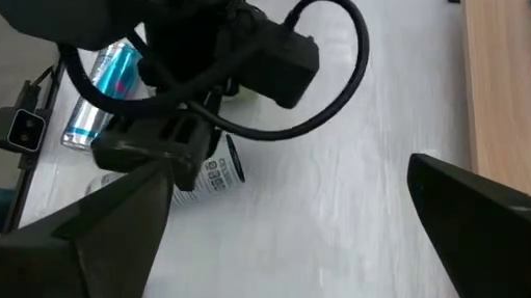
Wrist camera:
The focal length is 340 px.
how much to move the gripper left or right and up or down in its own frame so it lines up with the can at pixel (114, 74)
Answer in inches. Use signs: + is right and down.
(-7.1, 1.3)
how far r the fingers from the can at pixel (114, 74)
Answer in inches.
13.7
